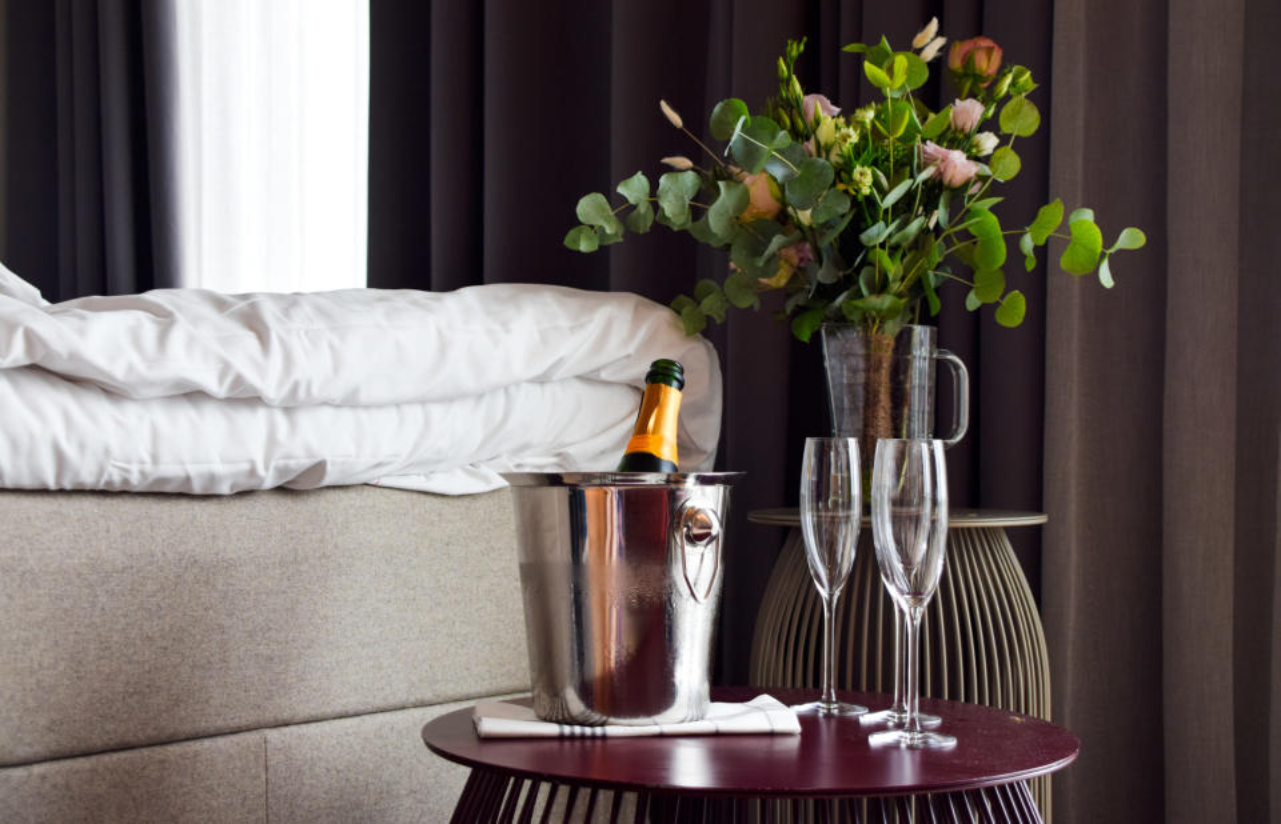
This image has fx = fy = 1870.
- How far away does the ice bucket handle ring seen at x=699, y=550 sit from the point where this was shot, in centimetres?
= 141.2
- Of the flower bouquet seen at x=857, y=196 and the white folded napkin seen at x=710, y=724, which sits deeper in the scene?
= flower bouquet
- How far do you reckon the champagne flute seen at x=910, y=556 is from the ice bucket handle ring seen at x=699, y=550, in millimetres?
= 159
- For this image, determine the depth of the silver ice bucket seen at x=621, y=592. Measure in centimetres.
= 139.9
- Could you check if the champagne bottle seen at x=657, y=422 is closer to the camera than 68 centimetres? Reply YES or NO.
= NO.
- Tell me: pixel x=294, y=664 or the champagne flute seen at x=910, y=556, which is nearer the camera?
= champagne flute seen at x=910, y=556
